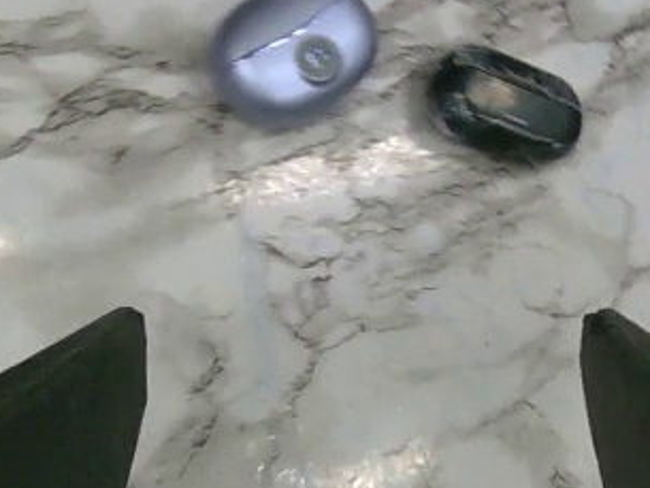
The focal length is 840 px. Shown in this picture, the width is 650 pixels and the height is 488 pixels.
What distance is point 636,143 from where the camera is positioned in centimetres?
36.1

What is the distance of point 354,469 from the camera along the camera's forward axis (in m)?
0.315

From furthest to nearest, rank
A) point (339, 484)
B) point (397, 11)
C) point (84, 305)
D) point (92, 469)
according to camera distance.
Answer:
1. point (397, 11)
2. point (339, 484)
3. point (84, 305)
4. point (92, 469)

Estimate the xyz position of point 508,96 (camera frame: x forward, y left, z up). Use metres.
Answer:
(0.317, -0.071, 0.057)

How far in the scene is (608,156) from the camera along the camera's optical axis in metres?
0.356

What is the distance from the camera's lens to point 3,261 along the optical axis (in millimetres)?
287

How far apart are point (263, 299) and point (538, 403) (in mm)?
122

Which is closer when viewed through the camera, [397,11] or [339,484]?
[339,484]

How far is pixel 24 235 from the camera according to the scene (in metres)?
0.290

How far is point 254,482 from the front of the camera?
30.5cm

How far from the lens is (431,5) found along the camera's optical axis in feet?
1.108

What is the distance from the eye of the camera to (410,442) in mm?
322

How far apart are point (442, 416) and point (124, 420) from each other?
20.5 centimetres

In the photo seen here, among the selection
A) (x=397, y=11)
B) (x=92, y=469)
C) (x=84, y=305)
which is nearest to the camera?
(x=92, y=469)

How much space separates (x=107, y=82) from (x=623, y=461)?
235 millimetres

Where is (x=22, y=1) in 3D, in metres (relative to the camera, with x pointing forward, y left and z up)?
(0.294, 0.104, 0.084)

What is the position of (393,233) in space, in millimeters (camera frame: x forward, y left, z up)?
(326, -27, 4)

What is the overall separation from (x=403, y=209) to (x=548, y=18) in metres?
0.110

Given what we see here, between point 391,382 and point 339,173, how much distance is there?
83 millimetres

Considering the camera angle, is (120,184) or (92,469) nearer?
(92,469)

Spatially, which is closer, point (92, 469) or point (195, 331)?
point (92, 469)

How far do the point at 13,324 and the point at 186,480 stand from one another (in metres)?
0.079

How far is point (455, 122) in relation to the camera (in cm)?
31.7
